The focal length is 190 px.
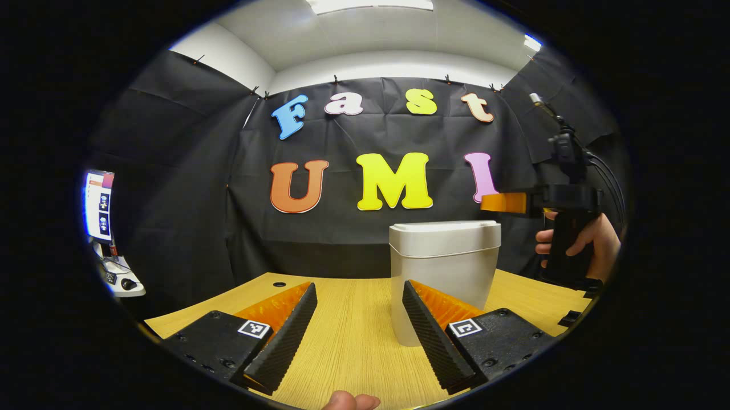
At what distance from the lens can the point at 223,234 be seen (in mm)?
702

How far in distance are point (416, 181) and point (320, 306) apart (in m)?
0.708

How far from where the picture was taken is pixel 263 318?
80mm

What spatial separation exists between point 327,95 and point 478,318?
1.213 meters

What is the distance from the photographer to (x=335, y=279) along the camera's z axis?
69.5 cm

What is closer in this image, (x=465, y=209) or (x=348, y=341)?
(x=348, y=341)

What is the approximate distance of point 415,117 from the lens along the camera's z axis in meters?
0.856

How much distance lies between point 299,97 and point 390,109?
573 millimetres

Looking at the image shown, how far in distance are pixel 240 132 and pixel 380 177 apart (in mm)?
885

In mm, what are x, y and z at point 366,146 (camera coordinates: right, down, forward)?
(20, -344, 842)

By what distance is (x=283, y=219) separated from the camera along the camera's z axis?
781 millimetres

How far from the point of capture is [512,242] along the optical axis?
2.131ft

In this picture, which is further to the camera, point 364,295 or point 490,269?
point 364,295

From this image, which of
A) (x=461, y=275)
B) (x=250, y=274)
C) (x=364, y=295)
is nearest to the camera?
(x=461, y=275)

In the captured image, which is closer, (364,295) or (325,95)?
(364,295)

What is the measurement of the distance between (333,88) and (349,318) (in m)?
1.292

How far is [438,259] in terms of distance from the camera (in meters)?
0.243

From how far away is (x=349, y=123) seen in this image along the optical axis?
0.853 metres

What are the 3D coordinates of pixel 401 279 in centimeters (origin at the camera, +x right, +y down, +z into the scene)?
(6.5, 13.6, 27.7)

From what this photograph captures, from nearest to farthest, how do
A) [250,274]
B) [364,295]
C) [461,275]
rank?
[461,275], [364,295], [250,274]

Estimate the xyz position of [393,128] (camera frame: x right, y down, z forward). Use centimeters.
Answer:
(16.2, -46.4, 84.8)

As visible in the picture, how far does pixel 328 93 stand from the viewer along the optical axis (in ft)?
2.936

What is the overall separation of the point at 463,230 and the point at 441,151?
749 millimetres
